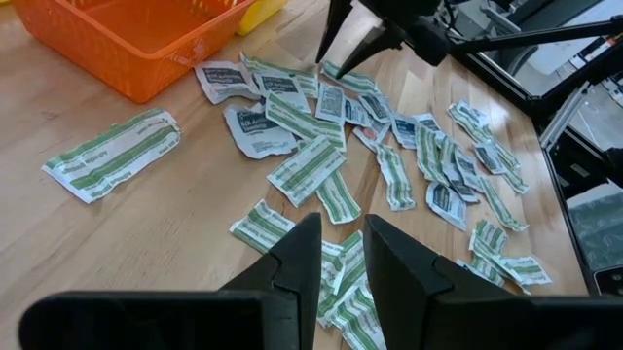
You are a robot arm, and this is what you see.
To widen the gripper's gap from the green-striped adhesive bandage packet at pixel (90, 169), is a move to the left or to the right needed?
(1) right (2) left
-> (1)
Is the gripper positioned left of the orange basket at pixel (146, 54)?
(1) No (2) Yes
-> (1)
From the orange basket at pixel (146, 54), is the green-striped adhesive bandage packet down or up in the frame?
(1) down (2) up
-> (1)
